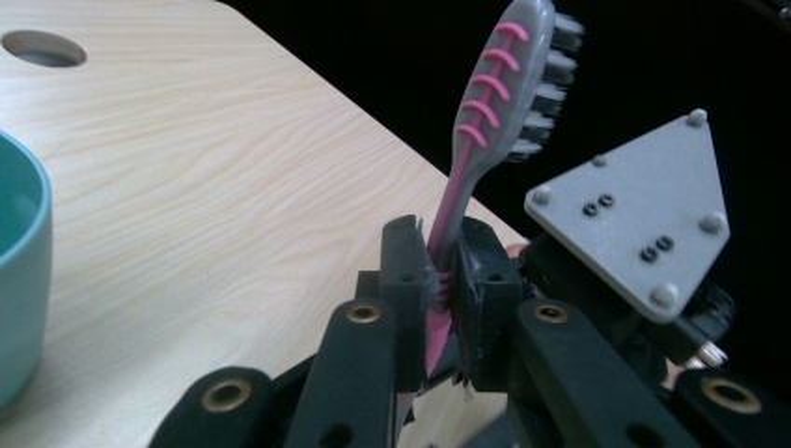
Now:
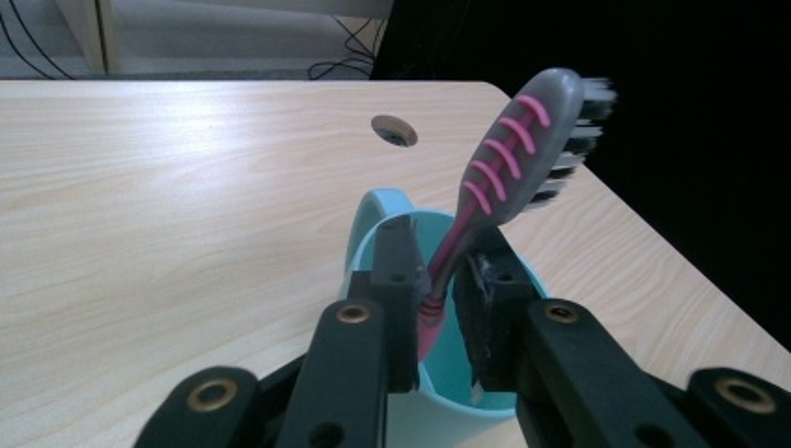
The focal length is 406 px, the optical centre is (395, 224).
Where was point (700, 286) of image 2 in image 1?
[436, 182]
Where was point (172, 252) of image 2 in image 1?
out of view
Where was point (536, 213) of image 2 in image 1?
[253, 131]
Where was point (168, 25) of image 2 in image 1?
out of view
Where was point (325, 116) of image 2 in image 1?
out of view
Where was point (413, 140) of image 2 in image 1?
[81, 62]
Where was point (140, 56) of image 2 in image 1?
out of view
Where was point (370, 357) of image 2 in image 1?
on the gripper
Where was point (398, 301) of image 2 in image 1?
on the gripper
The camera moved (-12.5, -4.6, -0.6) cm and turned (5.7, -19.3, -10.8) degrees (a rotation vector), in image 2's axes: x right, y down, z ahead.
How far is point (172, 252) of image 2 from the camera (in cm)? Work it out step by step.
In image 1: out of view, so can't triangulate
Depth by eye ≈ 22.9 cm
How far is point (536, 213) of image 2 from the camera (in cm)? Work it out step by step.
In image 1: (253, 131)
Lens distortion: small
Without the rotation = (253, 131) rotated by (-5.7, 19.3, 10.8) degrees = (410, 166)
Disparity in x = 410 − 536 = -126 px
Pixels from centre = 410 − 395 = 15 px
Depth = (focal length × move right − pixels from centre × move ahead) / disparity = (406 × (-12.5) − 15 × (-0.6)) / (-126) = (-5075 − (-9)) / (-126) = -5066 / (-126) = 40.2 cm
